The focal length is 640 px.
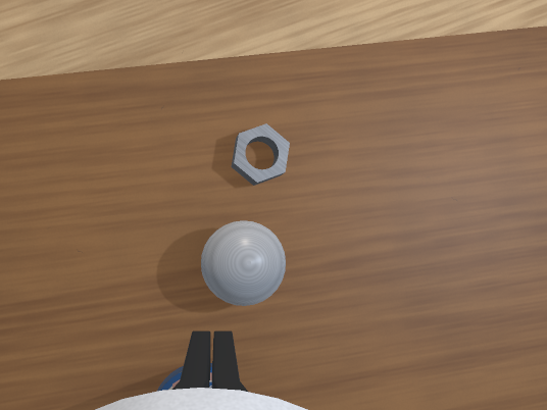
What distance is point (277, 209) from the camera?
1.073 ft

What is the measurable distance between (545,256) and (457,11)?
0.461 feet

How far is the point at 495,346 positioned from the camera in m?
0.340

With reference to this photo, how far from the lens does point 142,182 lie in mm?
317

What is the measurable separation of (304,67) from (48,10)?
0.132m

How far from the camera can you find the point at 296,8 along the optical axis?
33.9 cm

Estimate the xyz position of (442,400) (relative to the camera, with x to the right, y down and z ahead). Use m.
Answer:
(0.087, 0.101, 0.333)

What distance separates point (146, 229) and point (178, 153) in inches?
1.63

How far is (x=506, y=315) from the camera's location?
0.343 meters

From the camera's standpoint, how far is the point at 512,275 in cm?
34.5

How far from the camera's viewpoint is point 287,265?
0.326m

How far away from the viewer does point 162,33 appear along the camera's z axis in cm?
32.6

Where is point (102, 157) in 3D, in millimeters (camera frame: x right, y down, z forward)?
(-84, -23, 315)
